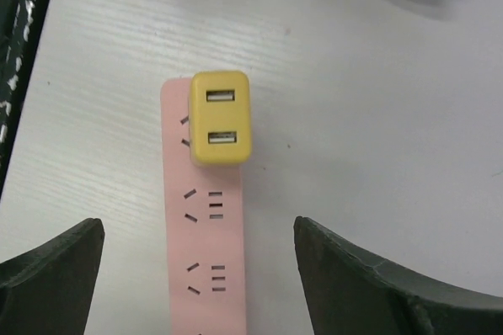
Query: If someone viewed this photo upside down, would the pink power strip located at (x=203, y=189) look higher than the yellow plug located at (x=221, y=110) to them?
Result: yes
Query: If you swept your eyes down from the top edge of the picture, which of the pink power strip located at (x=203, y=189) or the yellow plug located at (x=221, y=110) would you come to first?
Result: the yellow plug
